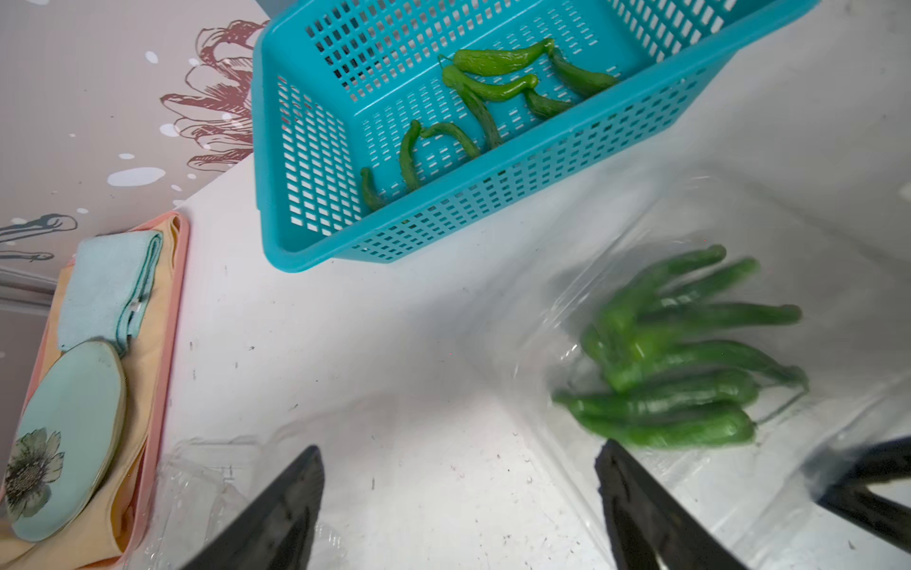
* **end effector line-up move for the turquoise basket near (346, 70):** 5 inches left, then 5 inches up
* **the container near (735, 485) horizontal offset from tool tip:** 6 inches right
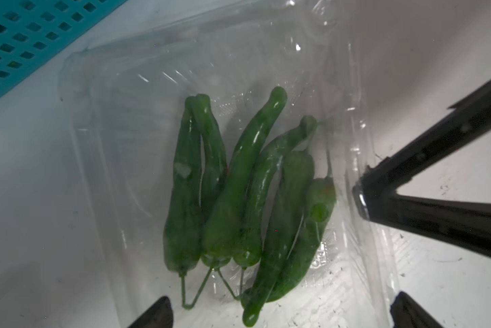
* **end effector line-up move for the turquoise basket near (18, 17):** 6 inches left, then 4 inches up
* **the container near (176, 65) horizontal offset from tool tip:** 3 inches left
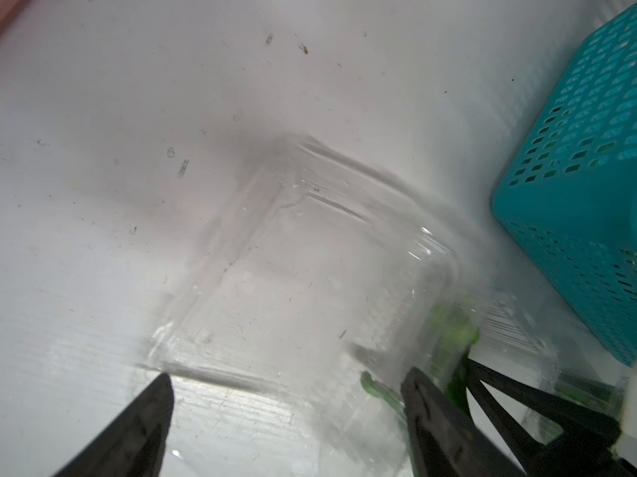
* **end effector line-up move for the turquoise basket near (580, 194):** 7 inches right, then 1 inch up
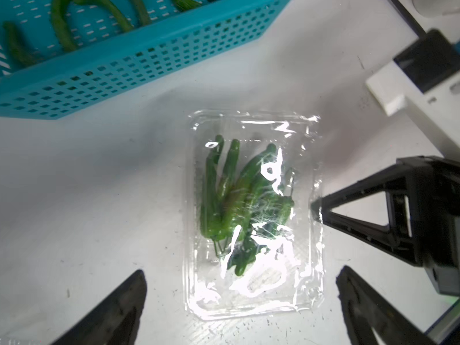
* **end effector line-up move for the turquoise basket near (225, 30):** 1 inch left, then 5 inches up
